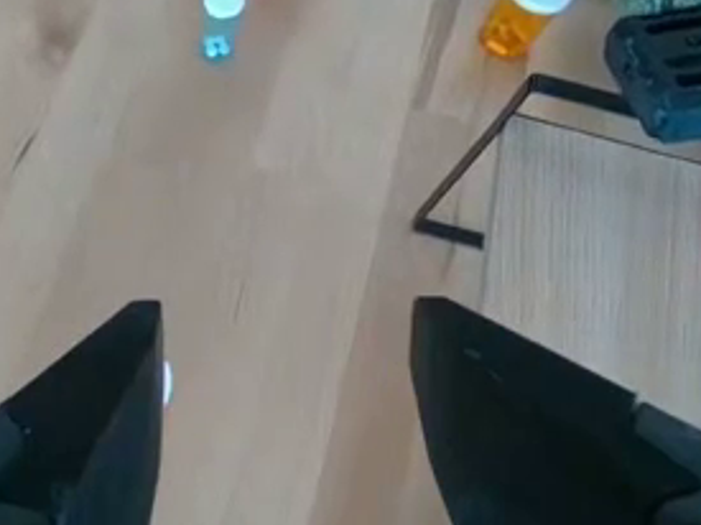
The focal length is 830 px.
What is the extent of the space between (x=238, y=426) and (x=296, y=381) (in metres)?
0.045

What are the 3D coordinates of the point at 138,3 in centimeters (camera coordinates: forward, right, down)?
(57.6, -15.4, -18.8)

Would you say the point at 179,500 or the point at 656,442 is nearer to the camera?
the point at 656,442

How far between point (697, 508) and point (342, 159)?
514 mm

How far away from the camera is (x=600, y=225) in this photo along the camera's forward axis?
1.378 feet

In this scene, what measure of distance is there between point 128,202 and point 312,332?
0.471 feet

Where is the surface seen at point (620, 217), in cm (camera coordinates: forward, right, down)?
(42.4, 12.7, -2.2)

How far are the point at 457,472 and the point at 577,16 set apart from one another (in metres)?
0.622

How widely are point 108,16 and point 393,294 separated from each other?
11.04 inches

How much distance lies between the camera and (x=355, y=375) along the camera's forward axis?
518 millimetres

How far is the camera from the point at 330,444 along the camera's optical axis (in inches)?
19.64

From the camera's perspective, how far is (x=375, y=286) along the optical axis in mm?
542

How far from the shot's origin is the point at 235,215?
0.536 m

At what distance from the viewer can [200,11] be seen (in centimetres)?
58.6

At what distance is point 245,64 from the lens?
57.9 centimetres

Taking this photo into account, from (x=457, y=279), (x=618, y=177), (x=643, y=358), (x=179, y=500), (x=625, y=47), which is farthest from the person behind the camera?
(x=457, y=279)

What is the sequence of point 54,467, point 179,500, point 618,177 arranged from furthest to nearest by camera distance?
point 179,500, point 618,177, point 54,467

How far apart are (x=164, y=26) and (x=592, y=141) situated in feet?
1.006

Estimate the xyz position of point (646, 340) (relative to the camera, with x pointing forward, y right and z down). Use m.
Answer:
(0.403, 0.130, 0.034)

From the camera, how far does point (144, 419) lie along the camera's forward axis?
0.086 meters

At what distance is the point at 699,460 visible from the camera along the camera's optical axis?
7.2 cm

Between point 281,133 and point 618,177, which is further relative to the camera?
point 281,133

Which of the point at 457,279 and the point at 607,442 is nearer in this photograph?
the point at 607,442
